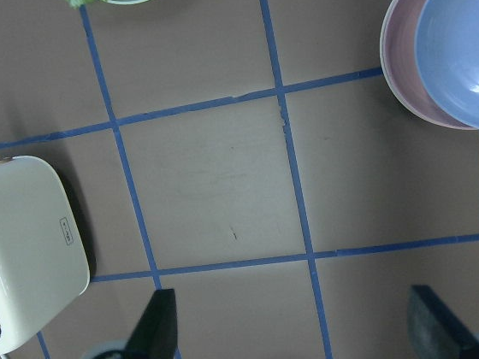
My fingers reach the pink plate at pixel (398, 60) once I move 151 millimetres to the right, 135 millimetres up and 331 millimetres forward.
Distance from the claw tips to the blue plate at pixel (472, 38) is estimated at 427 millimetres.
